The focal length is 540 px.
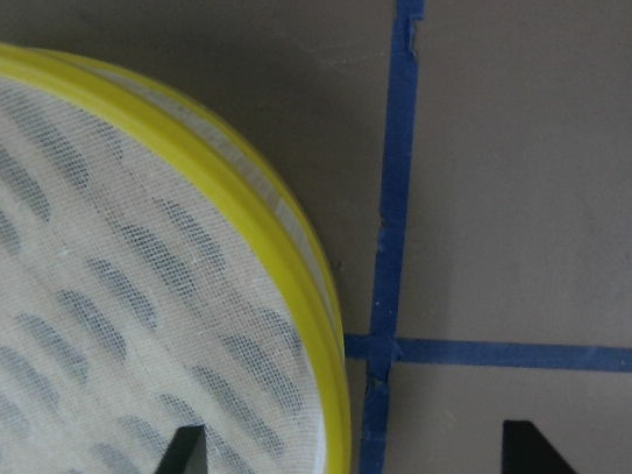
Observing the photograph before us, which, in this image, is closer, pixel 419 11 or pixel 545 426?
pixel 419 11

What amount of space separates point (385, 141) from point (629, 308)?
0.364ft

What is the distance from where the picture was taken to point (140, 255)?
0.17m

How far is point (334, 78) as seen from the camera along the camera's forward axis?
18.4 centimetres

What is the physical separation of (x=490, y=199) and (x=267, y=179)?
0.08 meters

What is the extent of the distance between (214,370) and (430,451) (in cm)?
9.6

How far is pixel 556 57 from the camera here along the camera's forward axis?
18.2cm

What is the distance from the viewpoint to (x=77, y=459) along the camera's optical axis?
19.4cm

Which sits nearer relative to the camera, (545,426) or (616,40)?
(616,40)

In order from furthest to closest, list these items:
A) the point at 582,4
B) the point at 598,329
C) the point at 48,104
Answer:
the point at 598,329, the point at 582,4, the point at 48,104

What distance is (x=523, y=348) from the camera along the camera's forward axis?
0.677ft

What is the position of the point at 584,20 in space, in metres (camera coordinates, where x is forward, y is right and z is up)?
(0.180, 0.089, 0.071)

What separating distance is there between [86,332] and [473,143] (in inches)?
5.79

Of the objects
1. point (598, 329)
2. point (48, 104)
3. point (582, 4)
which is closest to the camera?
point (48, 104)

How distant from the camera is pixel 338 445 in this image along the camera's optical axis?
0.530 feet

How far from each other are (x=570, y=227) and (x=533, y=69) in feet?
0.19

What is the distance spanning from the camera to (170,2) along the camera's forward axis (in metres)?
0.18

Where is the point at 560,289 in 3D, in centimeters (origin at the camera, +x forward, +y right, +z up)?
(20.1, 9.0, -1.9)

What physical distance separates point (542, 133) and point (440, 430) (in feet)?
0.39

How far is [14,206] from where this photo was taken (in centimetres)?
17.0

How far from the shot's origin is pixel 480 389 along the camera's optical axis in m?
0.21

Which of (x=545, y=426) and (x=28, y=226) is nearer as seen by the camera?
(x=28, y=226)

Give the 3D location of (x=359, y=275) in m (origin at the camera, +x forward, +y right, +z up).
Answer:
(0.200, 0.016, -0.014)
